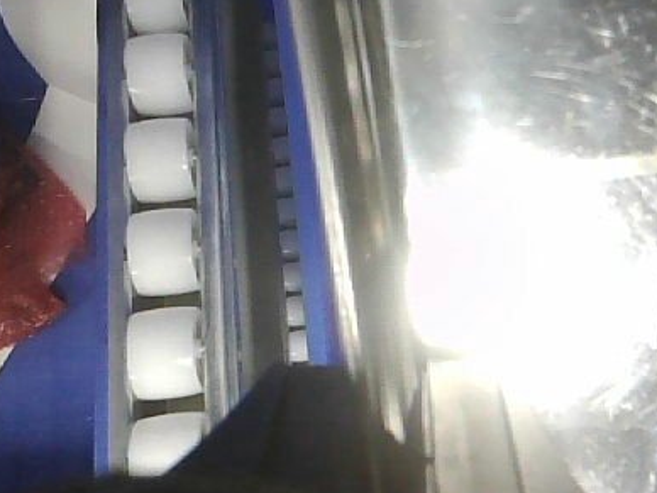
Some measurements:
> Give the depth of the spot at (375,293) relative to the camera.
Somewhere near 12.2 cm.
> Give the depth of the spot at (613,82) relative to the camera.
Somewhere near 15.2 cm.
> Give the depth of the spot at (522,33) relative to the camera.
Somewhere near 15.0 cm.
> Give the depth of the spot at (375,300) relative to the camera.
Somewhere near 12.1 cm.
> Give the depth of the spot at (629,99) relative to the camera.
Somewhere near 15.2 cm.
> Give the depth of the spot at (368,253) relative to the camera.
Somewhere near 12.5 cm.
